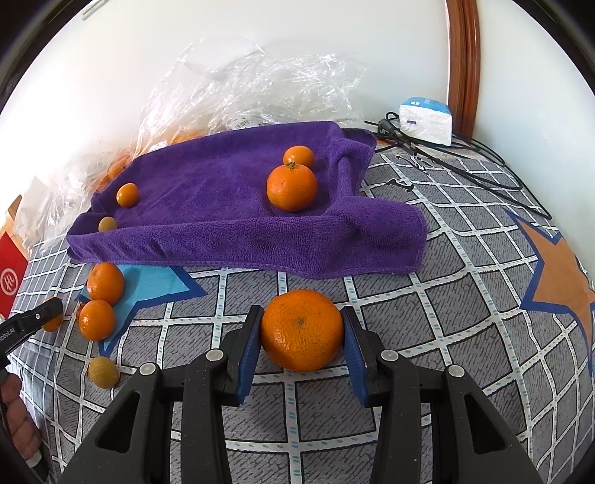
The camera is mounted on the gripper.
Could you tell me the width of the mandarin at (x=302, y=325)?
3.7 centimeters.
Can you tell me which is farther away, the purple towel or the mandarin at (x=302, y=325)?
The purple towel.
